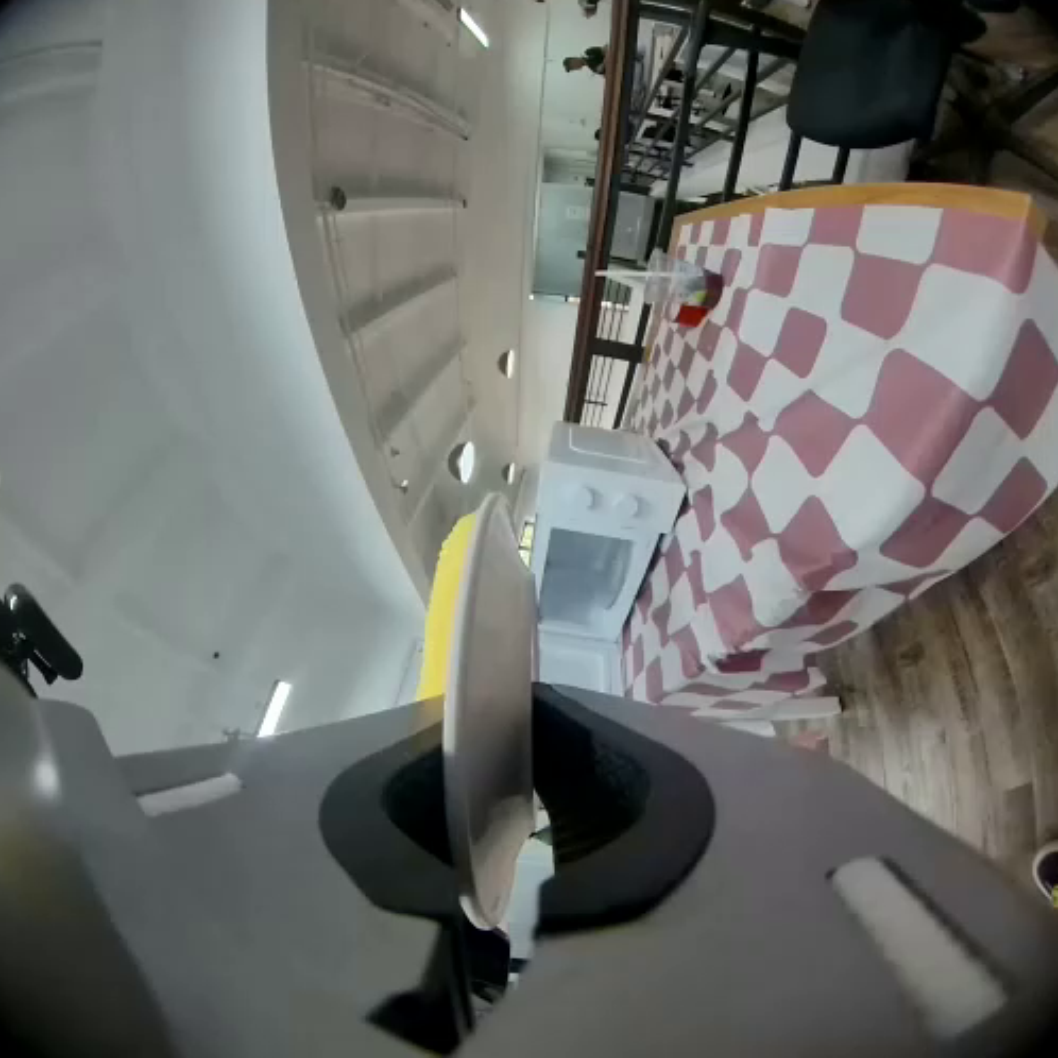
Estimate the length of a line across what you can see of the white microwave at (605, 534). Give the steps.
Actual size ≈ 23.7 cm
Opposite edges: (537, 525), (657, 541)
Apparent size = sqrt((657 - 537)^2 + (541 - 525)^2) = 121 px
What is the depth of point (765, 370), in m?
0.31
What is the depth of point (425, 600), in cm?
313.7
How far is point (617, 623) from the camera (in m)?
0.74
